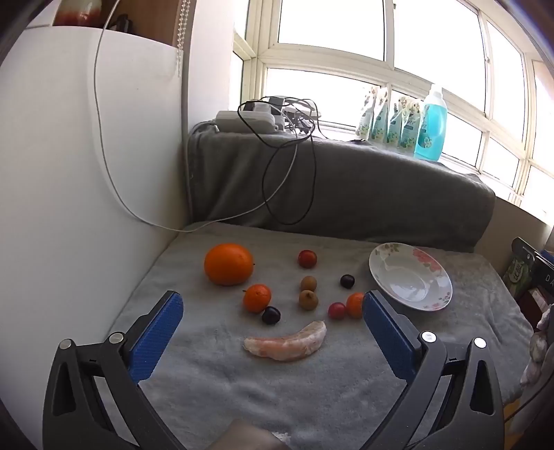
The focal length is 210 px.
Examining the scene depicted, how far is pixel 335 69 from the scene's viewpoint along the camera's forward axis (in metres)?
0.826

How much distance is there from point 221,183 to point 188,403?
1.289ft

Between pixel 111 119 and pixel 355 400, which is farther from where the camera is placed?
pixel 111 119

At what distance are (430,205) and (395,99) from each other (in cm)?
51.3

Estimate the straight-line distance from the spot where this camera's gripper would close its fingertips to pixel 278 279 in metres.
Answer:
0.212

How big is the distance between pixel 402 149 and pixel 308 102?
1.514 ft

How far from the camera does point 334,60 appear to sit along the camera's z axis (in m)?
0.790

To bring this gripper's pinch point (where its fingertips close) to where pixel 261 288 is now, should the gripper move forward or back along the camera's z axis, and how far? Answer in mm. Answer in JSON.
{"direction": "forward", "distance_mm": 145}

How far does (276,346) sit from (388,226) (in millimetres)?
377

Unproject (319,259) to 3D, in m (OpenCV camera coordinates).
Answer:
(0.086, 0.054, 0.386)

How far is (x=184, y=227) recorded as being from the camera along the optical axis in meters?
0.441

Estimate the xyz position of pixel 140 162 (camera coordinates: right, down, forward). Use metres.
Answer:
(-0.207, -0.106, 0.275)

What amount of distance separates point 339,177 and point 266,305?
28.1cm

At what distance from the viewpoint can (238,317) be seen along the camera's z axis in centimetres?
26.8

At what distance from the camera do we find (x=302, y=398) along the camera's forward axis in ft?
0.567

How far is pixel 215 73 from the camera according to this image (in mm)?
447

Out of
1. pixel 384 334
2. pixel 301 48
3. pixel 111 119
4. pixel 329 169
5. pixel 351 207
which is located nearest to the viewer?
pixel 384 334

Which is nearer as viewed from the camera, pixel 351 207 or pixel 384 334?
pixel 384 334

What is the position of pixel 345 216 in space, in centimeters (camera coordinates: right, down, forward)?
(15.8, -3.0, 44.5)

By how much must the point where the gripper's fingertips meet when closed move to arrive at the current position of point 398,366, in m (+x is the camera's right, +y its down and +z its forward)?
(0.050, 0.019, -0.070)

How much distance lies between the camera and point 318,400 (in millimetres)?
170

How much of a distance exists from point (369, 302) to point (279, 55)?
1.174 meters

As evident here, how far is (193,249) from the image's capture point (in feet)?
1.245

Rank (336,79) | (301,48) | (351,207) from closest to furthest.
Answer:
(351,207), (301,48), (336,79)

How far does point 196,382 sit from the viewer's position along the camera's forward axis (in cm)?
17.9

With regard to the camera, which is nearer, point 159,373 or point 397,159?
point 159,373

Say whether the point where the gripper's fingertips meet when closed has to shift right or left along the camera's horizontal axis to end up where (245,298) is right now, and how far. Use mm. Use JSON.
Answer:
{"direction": "left", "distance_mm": 36}
